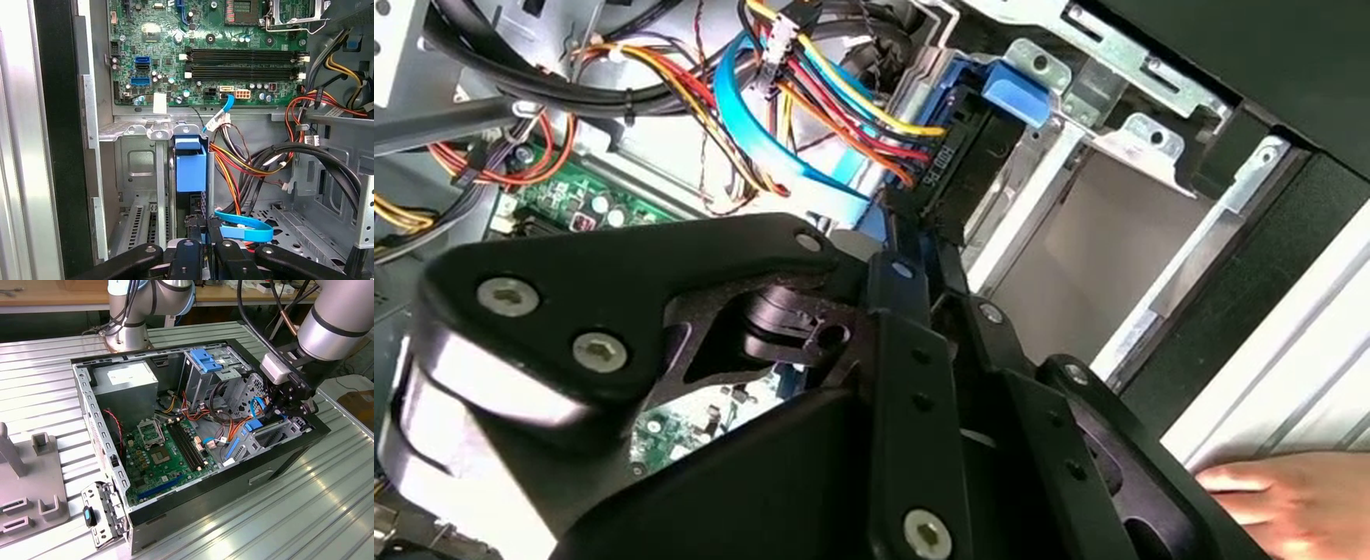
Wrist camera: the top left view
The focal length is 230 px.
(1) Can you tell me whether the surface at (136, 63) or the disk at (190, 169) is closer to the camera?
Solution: disk at (190, 169)
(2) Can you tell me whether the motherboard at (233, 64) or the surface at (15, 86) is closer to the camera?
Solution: surface at (15, 86)
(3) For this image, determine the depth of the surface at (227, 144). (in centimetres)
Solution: 30
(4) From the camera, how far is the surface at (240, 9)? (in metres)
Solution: 0.28
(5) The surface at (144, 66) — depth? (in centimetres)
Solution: 28
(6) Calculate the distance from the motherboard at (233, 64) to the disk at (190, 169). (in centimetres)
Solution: 18
